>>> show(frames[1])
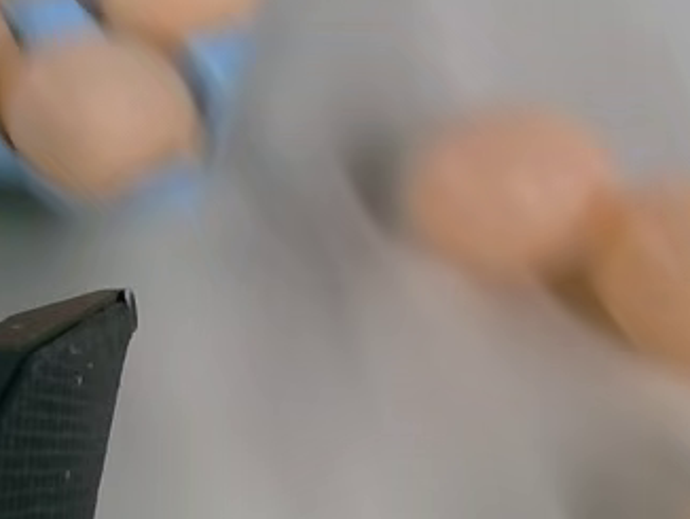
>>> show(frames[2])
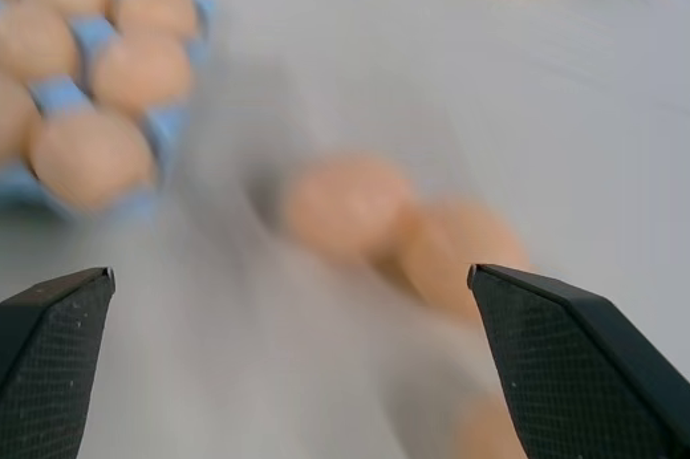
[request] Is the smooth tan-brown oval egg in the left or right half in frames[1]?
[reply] left
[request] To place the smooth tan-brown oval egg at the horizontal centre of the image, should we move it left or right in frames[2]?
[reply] right
